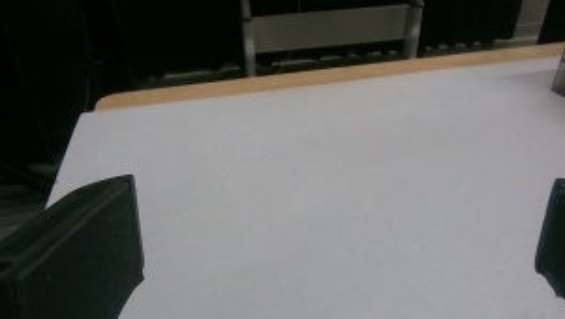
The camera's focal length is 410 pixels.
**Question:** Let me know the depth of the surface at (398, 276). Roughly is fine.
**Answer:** Somewhere near 228 millimeters.

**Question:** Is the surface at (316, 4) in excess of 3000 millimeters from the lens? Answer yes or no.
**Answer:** no

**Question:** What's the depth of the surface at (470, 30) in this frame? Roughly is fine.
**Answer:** Approximately 2439 millimeters.

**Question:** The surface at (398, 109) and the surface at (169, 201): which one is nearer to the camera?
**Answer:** The surface at (169, 201) sits closer.

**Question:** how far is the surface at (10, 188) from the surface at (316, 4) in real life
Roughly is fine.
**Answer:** Looks like 1538 millimeters.

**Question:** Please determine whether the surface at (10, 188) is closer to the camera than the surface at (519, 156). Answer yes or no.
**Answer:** no

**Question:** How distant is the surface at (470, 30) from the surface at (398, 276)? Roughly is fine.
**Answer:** About 2597 millimeters apart.

